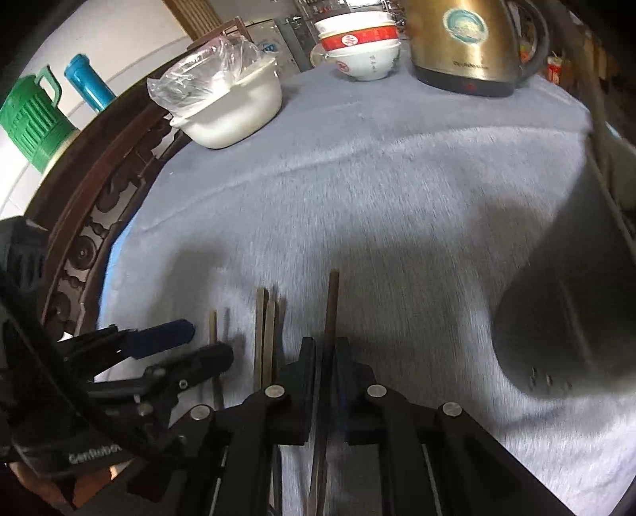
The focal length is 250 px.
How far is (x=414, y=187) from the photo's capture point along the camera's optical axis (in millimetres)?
159

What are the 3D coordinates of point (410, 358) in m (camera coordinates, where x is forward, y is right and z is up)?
(0.114, 0.045, -0.040)

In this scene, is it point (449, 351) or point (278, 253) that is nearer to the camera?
point (449, 351)

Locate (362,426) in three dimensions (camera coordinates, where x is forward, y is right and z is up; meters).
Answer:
(0.066, 0.013, -0.046)

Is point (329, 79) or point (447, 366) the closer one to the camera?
point (447, 366)

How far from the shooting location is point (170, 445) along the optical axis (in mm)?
48

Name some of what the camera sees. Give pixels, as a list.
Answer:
- green jug (31, 118)

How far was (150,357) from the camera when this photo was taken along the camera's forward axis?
173mm

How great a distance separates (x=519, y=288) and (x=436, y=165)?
123 mm

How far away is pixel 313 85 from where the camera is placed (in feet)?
1.064

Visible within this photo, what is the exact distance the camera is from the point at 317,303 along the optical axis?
0.474 ft

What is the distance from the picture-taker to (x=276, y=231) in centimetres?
18.3

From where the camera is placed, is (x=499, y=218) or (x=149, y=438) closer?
(x=149, y=438)

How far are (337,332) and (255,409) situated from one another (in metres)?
0.072

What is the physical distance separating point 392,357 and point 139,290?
0.270 metres

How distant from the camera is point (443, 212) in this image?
0.143m

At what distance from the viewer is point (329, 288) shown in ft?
0.467

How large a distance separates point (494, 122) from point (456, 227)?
163mm
